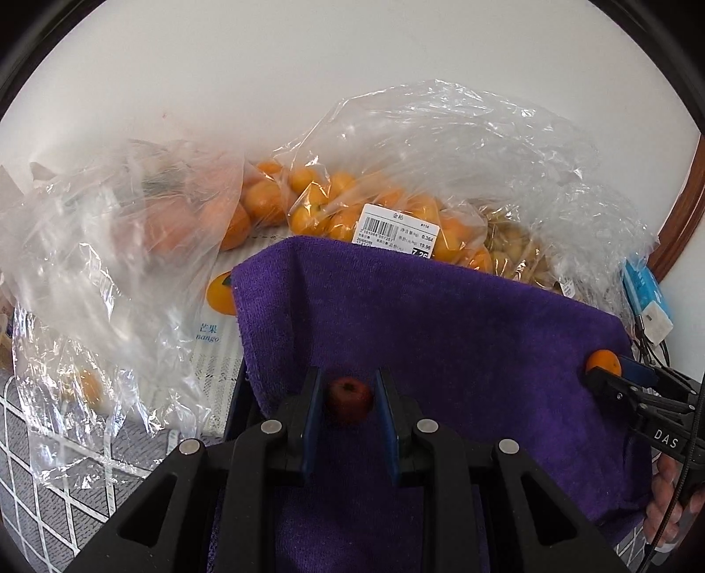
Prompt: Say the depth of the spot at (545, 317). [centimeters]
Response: 16.8 cm

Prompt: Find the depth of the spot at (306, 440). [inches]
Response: 2.9 in

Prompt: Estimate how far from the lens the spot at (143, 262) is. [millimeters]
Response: 114 mm

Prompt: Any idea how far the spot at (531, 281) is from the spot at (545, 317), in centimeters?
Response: 3.3 cm

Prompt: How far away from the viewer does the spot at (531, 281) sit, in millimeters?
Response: 185 mm

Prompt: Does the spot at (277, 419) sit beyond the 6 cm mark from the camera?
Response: Yes

